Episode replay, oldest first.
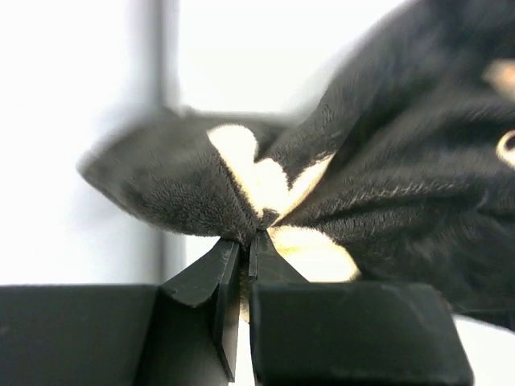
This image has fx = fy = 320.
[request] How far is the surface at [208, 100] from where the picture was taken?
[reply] About 31.1 centimeters
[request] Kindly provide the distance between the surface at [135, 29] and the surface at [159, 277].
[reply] About 27.1 centimeters
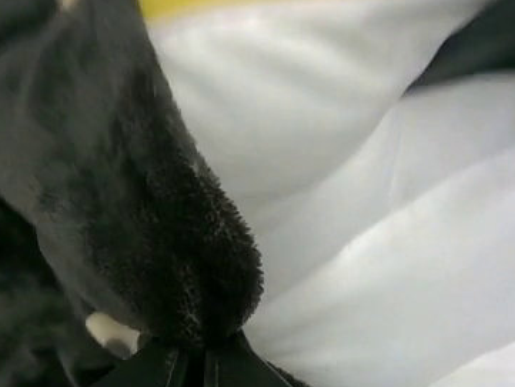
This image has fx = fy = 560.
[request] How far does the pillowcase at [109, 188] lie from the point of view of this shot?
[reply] About 12.9 centimeters
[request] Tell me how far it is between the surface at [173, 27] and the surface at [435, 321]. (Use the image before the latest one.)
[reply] About 33.9 centimeters
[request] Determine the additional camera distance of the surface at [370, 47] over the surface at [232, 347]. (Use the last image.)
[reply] About 5.8 centimeters
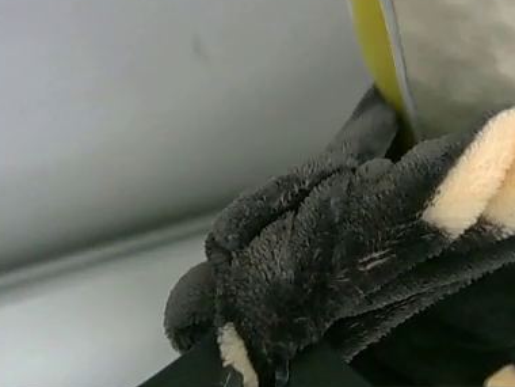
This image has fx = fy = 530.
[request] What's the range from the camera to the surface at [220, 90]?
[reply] About 39.9 centimeters
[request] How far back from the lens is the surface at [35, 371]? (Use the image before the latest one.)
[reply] About 40.6 centimeters
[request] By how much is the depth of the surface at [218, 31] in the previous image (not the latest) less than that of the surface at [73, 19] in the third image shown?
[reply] 15.6 centimeters
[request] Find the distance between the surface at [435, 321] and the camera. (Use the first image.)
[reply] About 3.2 centimeters
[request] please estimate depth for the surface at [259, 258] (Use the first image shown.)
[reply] About 9.9 centimeters
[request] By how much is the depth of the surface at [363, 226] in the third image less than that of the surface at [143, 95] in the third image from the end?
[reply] 21.3 centimeters
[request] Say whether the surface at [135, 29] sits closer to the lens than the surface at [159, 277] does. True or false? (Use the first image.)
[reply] True
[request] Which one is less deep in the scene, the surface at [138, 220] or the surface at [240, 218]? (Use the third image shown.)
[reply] The surface at [240, 218]
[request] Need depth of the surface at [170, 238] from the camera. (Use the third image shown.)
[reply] About 53.5 centimeters
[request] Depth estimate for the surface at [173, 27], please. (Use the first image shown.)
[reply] About 30.2 centimeters
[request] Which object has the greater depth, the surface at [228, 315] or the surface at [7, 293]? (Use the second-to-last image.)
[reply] The surface at [7, 293]
